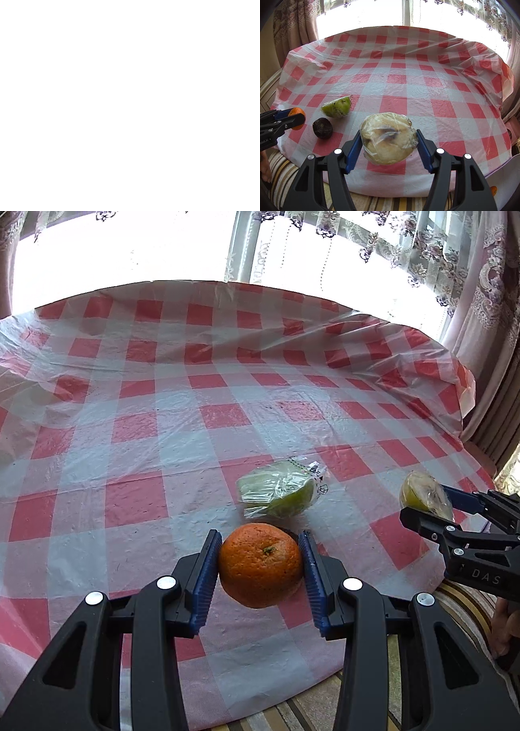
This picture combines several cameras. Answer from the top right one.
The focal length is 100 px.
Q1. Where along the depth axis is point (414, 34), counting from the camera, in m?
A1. Approximately 0.43 m.

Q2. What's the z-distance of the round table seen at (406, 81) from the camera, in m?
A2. Roughly 0.28 m from the viewpoint.

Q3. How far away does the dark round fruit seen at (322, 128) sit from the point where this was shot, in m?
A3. Approximately 0.15 m.

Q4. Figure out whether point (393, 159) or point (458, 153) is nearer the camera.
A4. Point (393, 159), by the look of it.

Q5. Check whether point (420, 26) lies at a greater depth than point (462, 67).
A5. Yes.

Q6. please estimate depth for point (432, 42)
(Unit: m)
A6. Approximately 0.42 m.

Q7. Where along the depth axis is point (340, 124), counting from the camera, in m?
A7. Around 0.18 m.

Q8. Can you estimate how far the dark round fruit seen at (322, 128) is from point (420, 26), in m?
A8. Somewhere around 0.69 m.

